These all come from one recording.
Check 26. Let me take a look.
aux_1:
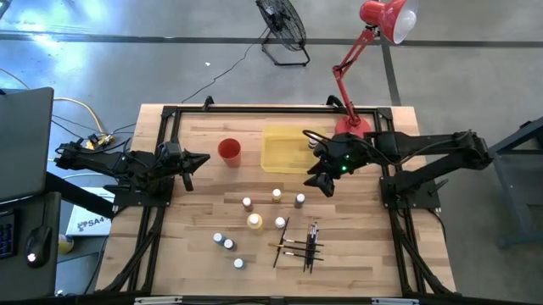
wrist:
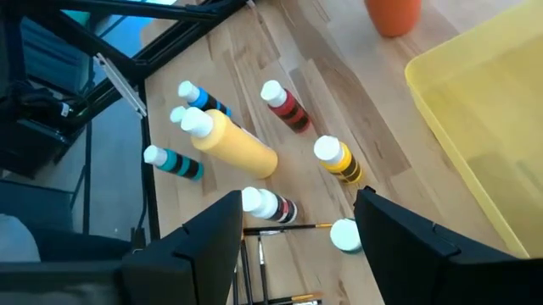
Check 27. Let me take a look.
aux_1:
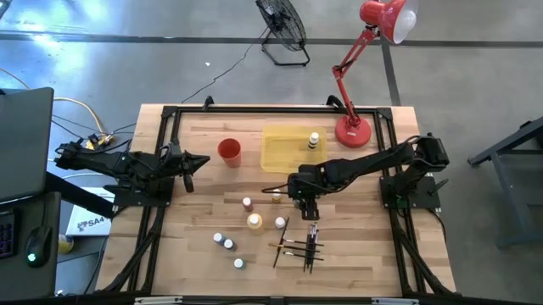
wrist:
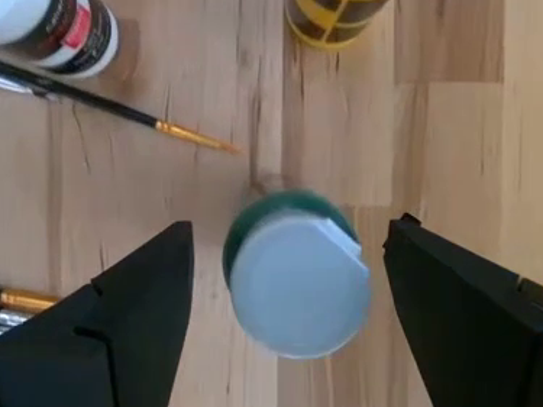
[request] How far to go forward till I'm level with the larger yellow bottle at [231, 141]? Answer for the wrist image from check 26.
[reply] 7.9 in
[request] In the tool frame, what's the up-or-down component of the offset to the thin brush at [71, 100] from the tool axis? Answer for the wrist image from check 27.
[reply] 0.4 in up
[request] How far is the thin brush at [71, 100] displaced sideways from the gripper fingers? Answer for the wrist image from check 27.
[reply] 3.3 in left
